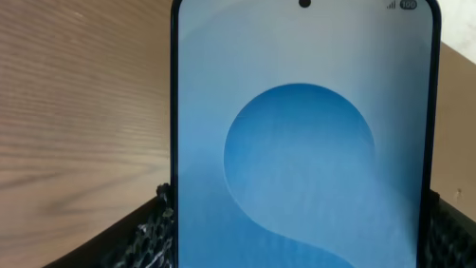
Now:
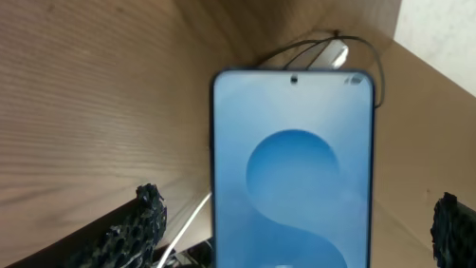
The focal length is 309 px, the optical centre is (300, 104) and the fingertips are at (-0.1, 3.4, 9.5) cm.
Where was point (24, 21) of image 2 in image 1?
out of view
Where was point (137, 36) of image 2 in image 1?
out of view
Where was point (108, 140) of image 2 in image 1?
[113, 122]
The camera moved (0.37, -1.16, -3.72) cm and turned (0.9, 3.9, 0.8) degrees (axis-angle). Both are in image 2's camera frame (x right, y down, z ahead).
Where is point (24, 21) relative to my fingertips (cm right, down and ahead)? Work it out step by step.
In image 1: out of view, so can't triangulate
Estimated depth ≈ 16.1 cm
Right of the camera ≈ -14.6 cm
Down from the camera ≈ -4.4 cm
Offset = (right, down, depth) − fingertips = (-14.6, -4.4, 16.1) − (-0.1, 3.4, 9.5) = (-14.5, -7.8, 6.6) cm
Between the fingers? no
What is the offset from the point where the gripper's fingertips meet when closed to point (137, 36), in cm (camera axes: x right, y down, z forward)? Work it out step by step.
In image 1: out of view, so can't triangulate
Estimated depth ≈ 22.3 cm
Right of the camera = (x − centre x) × depth ÷ focal length = (137 − 300) × 22.3 ÷ 309 = -11.8 cm
Down from the camera = (y − centre y) × depth ÷ focal length = (36 − 104) × 22.3 ÷ 309 = -4.9 cm
Offset = (right, down, depth) − fingertips = (-11.8, -4.9, 22.3) − (-0.1, 3.4, 9.5) = (-11.7, -8.3, 12.8) cm
Between the fingers? no
